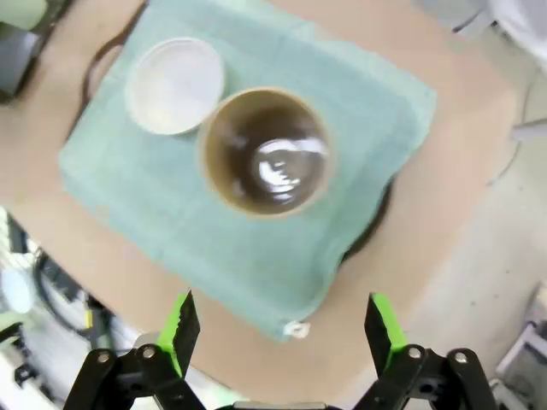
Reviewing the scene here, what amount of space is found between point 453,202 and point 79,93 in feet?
1.756

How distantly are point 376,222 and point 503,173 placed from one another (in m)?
1.281

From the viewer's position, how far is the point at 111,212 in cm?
37.0

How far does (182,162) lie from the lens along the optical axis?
1.181 ft

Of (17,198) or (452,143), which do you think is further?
(17,198)

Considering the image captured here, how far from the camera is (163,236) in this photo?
0.360 metres

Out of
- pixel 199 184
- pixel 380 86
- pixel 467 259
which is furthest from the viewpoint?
pixel 467 259

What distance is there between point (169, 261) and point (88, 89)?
274 mm

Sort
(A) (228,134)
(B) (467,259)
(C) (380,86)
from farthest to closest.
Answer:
(B) (467,259) > (C) (380,86) > (A) (228,134)

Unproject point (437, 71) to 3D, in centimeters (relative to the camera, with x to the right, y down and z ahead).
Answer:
(20.2, -17.9, 32.9)

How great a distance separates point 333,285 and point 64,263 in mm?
402

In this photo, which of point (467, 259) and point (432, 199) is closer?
point (432, 199)

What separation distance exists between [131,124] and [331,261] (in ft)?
0.987

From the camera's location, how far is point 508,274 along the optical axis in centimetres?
120.8

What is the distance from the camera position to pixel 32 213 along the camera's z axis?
396mm

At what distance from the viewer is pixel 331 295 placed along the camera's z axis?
0.370m

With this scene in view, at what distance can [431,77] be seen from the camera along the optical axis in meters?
0.331

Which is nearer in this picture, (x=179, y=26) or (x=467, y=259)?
(x=179, y=26)

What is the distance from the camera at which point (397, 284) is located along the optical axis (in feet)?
1.187

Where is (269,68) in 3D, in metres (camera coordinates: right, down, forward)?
(-0.010, -0.168, 0.337)

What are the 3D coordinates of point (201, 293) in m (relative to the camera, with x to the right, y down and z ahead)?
(-0.099, 0.105, 0.385)

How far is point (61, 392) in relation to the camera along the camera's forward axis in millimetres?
613

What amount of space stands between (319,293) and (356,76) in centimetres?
24.9
